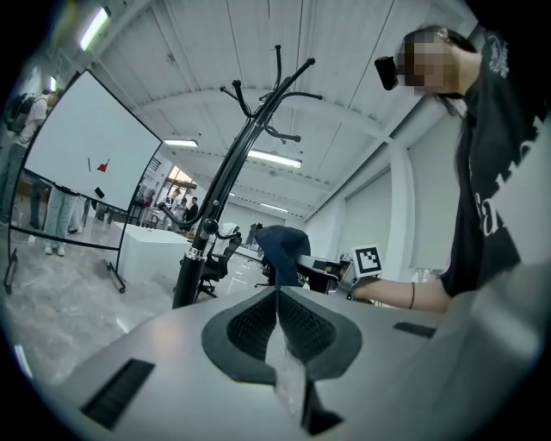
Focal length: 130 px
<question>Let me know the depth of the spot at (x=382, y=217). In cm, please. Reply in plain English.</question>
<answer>Relative to the camera, the spot at (x=382, y=217) sits at a depth of 155.6 centimetres.</answer>
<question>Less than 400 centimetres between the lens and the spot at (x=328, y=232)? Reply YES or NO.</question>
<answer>YES.</answer>
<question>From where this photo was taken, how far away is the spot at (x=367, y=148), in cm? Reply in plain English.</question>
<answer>The depth of the spot at (x=367, y=148) is 160.5 centimetres.</answer>
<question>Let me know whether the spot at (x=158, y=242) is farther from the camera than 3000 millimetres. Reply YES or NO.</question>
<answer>NO.</answer>
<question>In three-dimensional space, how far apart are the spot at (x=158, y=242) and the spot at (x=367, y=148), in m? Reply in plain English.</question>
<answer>The spot at (x=158, y=242) and the spot at (x=367, y=148) are 3.308 metres apart.</answer>
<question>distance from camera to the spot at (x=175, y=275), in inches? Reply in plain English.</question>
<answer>The spot at (x=175, y=275) has a depth from the camera of 70.3 inches.</answer>
